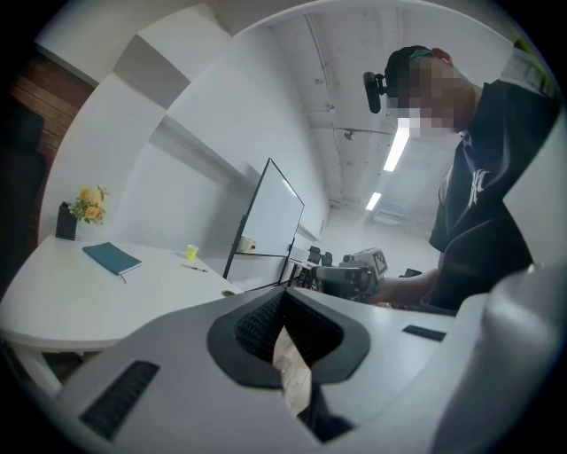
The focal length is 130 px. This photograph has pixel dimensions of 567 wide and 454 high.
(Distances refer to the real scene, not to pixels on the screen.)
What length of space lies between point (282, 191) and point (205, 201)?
817mm

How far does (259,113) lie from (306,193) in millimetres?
1863

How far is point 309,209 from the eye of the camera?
3.175 metres

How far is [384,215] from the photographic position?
4.315 metres

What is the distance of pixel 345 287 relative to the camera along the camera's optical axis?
0.795 ft

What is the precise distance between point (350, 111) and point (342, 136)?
69.3cm

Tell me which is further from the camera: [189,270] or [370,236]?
[370,236]

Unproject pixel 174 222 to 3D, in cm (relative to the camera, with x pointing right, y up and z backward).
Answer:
(-80.0, 1.3, -83.5)

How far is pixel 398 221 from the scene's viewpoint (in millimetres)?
4115

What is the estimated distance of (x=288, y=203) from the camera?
67.32 inches

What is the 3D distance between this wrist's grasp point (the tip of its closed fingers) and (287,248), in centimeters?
196.0

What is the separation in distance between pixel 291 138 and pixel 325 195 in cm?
300.5

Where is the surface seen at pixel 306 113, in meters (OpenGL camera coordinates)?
(0.415, 1.873, -1.873)

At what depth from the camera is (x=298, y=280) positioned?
12.775 ft

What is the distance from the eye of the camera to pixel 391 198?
374.9 centimetres

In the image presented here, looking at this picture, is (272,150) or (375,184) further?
(375,184)

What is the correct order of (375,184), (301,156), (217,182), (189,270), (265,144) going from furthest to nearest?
1. (375,184)
2. (301,156)
3. (265,144)
4. (217,182)
5. (189,270)

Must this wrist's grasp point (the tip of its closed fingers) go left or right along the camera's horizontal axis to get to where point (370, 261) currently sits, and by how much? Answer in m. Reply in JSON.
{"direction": "right", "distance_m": 0.187}

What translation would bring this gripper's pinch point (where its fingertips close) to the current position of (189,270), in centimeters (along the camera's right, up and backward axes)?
(-47.9, -18.0, -46.3)

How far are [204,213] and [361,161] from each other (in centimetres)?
349.7

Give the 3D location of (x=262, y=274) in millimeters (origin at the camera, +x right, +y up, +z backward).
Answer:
(-340, -865, -2178)

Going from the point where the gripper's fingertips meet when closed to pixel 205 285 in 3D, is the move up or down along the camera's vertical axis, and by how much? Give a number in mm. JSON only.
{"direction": "down", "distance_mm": 219}

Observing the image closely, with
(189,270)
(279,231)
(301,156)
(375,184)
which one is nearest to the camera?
(189,270)

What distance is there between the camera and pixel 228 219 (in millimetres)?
1288

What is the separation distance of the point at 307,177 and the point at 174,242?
2441 mm

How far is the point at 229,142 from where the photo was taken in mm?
909

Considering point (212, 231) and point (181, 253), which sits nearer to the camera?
point (181, 253)
